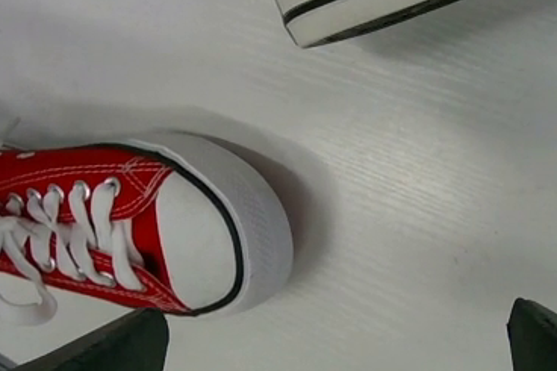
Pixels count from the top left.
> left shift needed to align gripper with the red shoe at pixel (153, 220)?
Yes
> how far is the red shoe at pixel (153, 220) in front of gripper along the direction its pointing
9.0 centimetres from the fingertips.
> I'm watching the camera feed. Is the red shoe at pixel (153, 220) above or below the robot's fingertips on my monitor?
The red shoe at pixel (153, 220) appears above the robot's fingertips in the photo.
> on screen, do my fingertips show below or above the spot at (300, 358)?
In the shot, the fingertips are above the spot at (300, 358).
